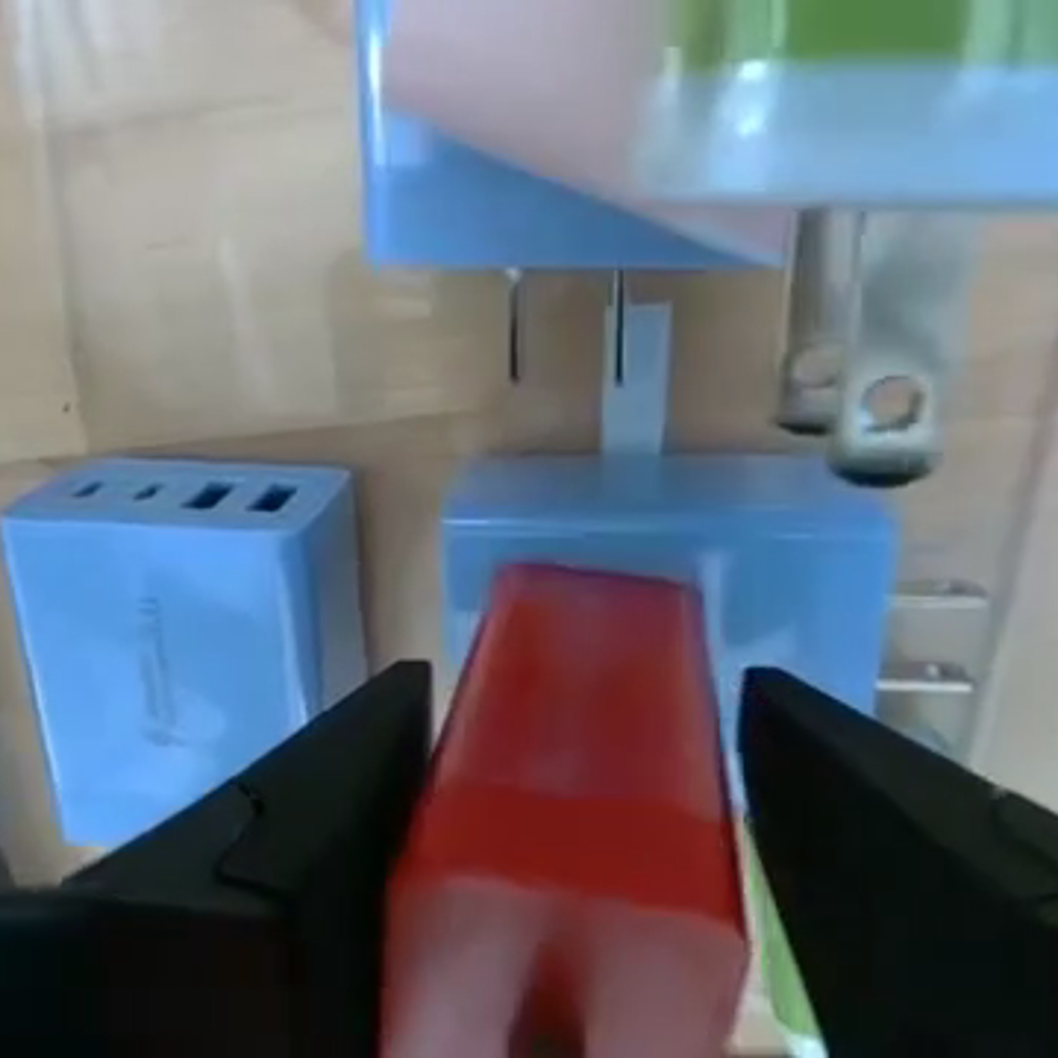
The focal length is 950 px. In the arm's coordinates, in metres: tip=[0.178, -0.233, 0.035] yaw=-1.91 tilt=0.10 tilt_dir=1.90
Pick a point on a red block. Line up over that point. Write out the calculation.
Red block: at (565, 921)
Going straight down, the gripper lands at: (581, 704)
Offset right in the picture ≈ -0.002 m
Offset up in the picture ≈ 0.006 m, after correcting for the viewing angle (in raw pixels, the point is below the landing spot)
Picture right, in the arm's axes = (cos(yaw), sin(yaw)) = (cos(-1.91), sin(-1.91)) = (-0.333, -0.943)
Picture up, in the arm's axes = (-sin(yaw), cos(yaw)) = (0.943, -0.333)
Move = offset right × picture right + offset up × picture up = -0.002 × (-0.333, -0.943) + 0.006 × (0.943, -0.333) = (0.006, 0.000) m
Goal = tip + move = (0.178, -0.233) + (0.006, 0.000) = (0.184, -0.233) m
Distance to move = √(0.006² + 0.000²) = 0.006 m
Lined up to begin with (within 0.02 m)? 0.006 < 0.02, so yes
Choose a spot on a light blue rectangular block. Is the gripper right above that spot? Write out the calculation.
Light blue rectangular block: at (180, 559)
Going straight down, the gripper lands at: (581, 704)
Offset right in the picture ≈ -0.055 m
Offset up in the picture ≈ 0.007 m
Picture right, in the arm's axes = (cos(yaw), sin(yaw)) = (cos(-1.91), sin(-1.91)) = (-0.333, -0.943)
Picture up, in the arm's axes = (-sin(yaw), cos(yaw)) = (0.943, -0.333)
Move = offset right × picture right + offset up × picture up = -0.055 × (-0.333, -0.943) + 0.007 × (0.943, -0.333) = (0.025, 0.050) m
Goal = tip + move = (0.178, -0.233) + (0.025, 0.050) = (0.203, -0.183) m
Distance to move = √(0.025² + 0.050²) = 0.056 m
Lined up (within 0.02 m)? 0.056 ≥ 0.02, so no
